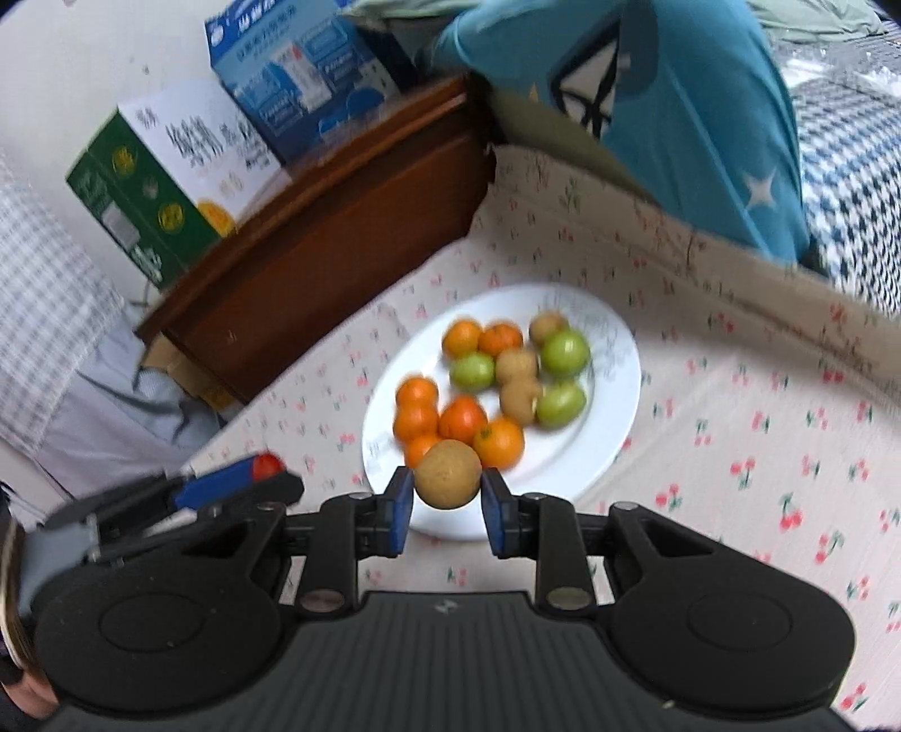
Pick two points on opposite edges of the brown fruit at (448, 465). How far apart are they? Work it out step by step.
True span ≈ 2.6 cm
Edge pixels: (442, 509), (452, 440)
Apparent span = √((452 − 442)² + (509 − 440)²) = 70 px
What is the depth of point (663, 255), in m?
0.24
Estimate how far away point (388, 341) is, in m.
0.41
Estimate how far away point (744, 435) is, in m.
0.18
